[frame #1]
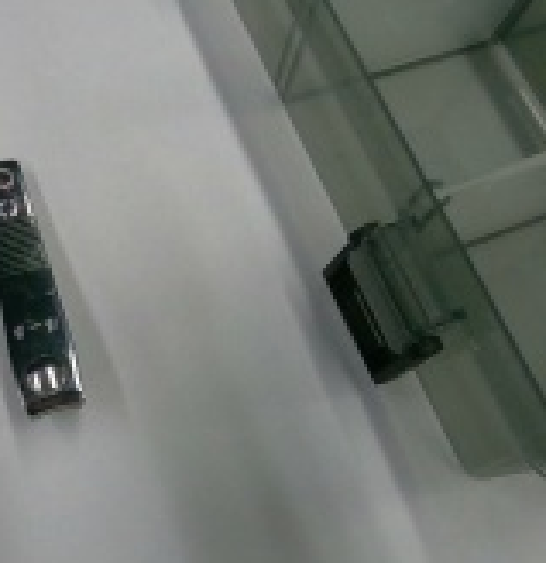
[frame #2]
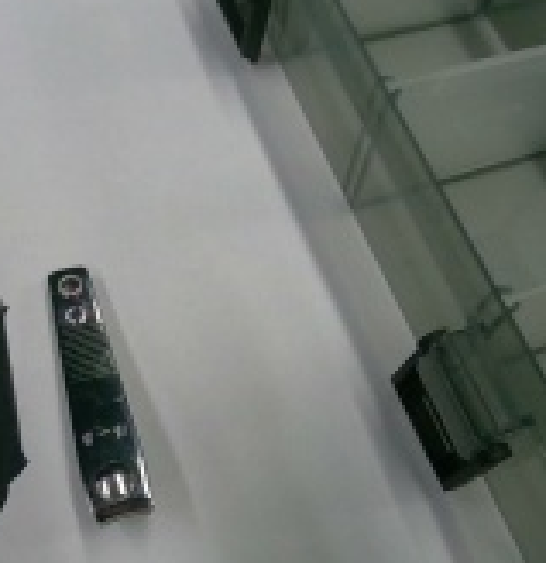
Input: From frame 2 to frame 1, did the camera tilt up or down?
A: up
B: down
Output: B
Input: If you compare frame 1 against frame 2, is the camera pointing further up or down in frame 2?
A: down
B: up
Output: B
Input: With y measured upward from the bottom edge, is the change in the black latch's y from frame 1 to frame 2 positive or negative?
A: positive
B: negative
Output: B
